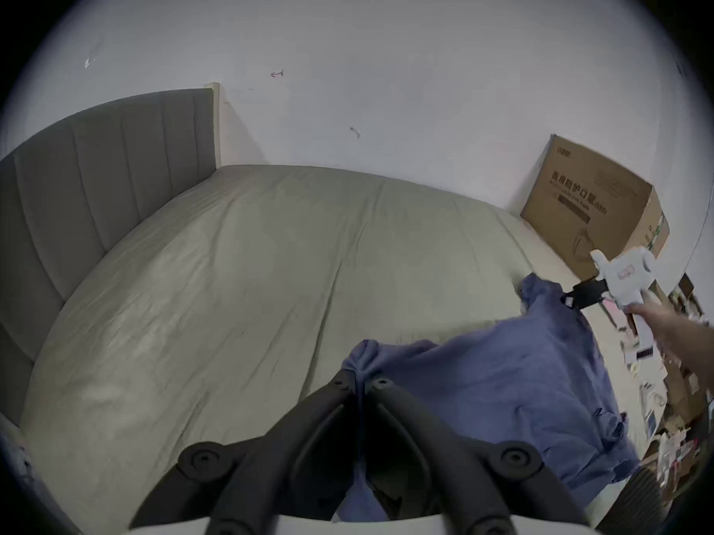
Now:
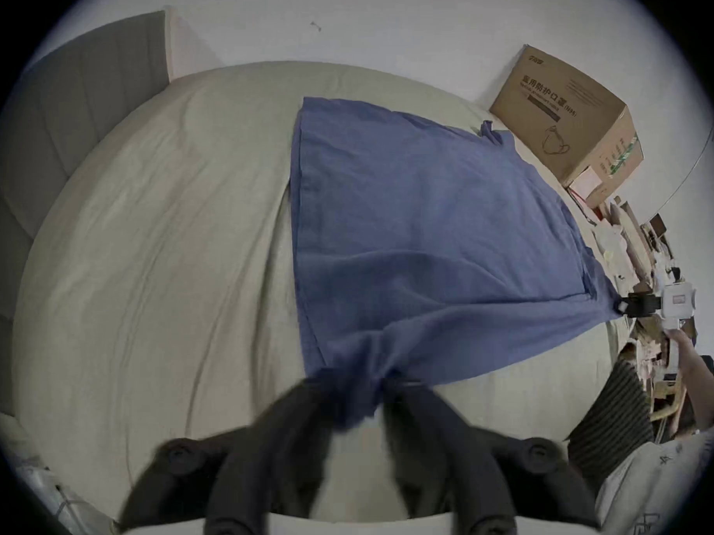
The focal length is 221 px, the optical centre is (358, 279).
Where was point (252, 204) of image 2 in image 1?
[267, 405]
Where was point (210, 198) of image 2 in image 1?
[230, 385]
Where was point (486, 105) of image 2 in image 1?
[517, 210]
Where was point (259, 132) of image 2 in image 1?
[282, 297]
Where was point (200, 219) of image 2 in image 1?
[221, 406]
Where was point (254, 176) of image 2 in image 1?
[271, 367]
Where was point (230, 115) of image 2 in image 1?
[258, 258]
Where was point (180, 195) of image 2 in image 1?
[203, 368]
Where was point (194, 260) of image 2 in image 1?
hidden
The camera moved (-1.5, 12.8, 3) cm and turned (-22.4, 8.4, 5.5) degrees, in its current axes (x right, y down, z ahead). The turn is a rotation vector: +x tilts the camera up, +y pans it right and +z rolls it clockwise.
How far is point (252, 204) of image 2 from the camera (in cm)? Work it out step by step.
Same point in image 1: (267, 405)
Lens distortion: too large to triangulate
Depth ≈ 18.2 cm
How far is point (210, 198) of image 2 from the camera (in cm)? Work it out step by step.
Same point in image 1: (230, 385)
Lens distortion: too large to triangulate
Depth ≈ 17.6 cm
